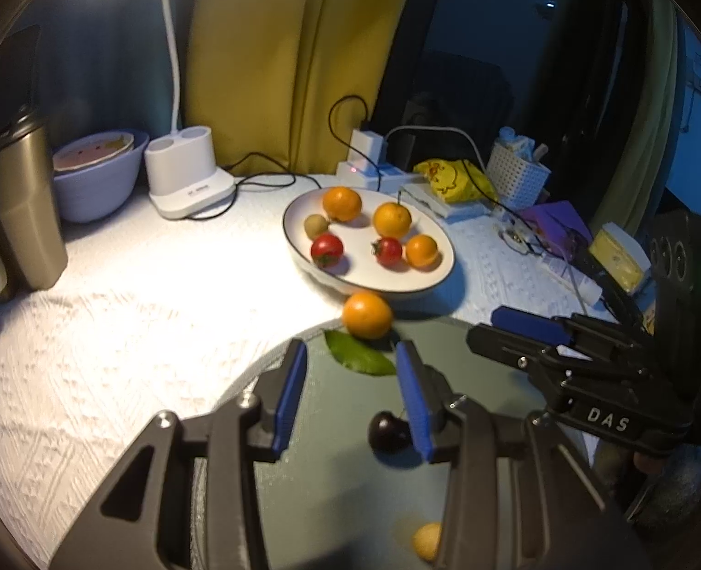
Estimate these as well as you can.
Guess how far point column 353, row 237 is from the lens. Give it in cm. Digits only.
30.1
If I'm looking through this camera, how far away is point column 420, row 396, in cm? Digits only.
8.2
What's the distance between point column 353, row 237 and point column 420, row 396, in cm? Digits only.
23.6
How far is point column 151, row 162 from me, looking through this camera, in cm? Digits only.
24.0
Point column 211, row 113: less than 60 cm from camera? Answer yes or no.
yes
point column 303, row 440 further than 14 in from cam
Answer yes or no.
no
